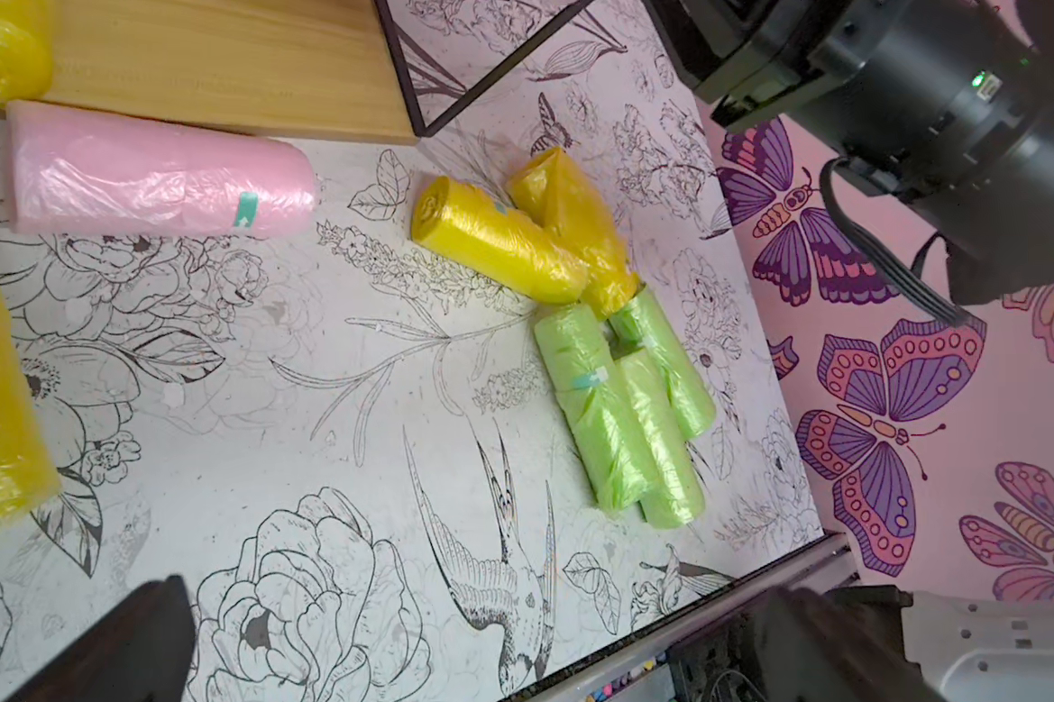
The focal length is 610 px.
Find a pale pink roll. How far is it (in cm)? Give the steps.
Location: (103, 171)
Opposite edges: (159, 235), (163, 123)
Apparent size = sqrt((163 - 159)**2 + (235 - 123)**2) = 112 px
Actual size ~ 5.1 cm
Distance = focal length * actual size / apparent size = 610 * 5.1 / 112 = 27.8 cm
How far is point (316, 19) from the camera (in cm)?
43.3
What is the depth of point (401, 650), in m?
0.338
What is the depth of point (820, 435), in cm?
78.3
